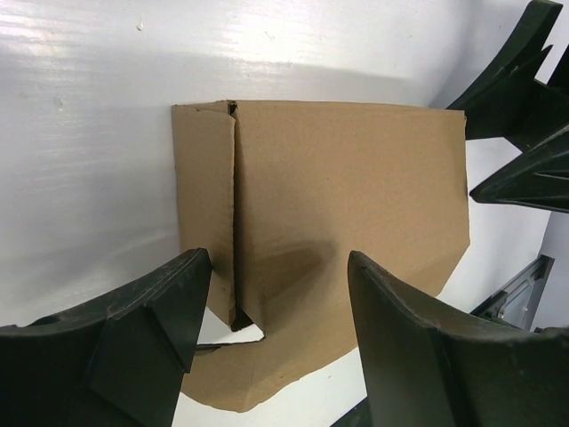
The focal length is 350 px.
TCP advance needed to reach the box located at (x=289, y=186) = 0.017 m
